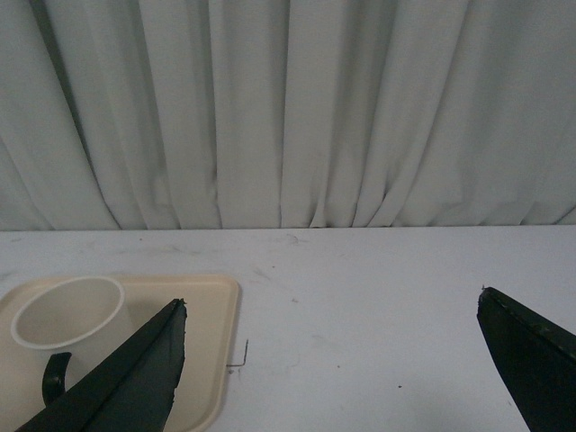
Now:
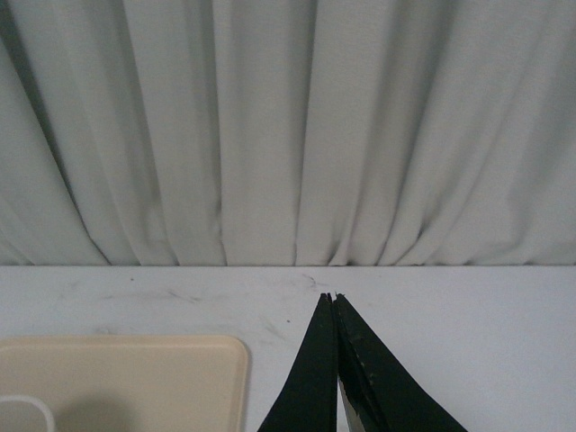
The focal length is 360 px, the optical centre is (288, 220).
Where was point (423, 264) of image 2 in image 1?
[391, 225]
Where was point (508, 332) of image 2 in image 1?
[456, 272]
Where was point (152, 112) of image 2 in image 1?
[160, 90]
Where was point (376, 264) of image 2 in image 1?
[351, 225]
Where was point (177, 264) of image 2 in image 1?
[179, 227]
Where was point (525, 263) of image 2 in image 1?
[478, 224]
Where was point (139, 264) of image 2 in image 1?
[146, 227]
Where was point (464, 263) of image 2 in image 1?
[427, 224]
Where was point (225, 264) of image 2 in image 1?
[220, 226]
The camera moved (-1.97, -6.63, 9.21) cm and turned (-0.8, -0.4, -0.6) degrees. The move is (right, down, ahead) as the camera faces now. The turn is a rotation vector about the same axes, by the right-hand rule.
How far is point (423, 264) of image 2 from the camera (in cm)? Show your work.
Match in image 1: (391, 225)
Lens distortion: small
Without the rotation = (391, 225) rotated by (0.8, 0.4, 0.6) degrees = (394, 221)
Parallax in y = 221 - 264 = -43 px
Pixels from centre = 221 - 220 = 1 px
Depth = (focal length · move down - pixels from centre · move ahead) / parallax = (360 · (-6.63) - 1 · 9.21) / (-43) = (-2386.8 - 9.21) / (-43) = -2396.01 / (-43) = 55.7 cm
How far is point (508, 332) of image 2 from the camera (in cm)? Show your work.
Match in image 1: (456, 272)
Lens distortion: small
Without the rotation = (456, 272) rotated by (0.8, 0.4, 0.6) degrees = (458, 269)
Parallax in y = 269 - 332 = -63 px
Pixels from centre = 269 - 220 = 49 px
Depth = (focal length · move down - pixels from centre · move ahead) / parallax = (360 · (-6.63) - 49 · 9.21) / (-63) = (-2386.8 - 451.29) / (-63) = -2838.09 / (-63) = 45.0 cm
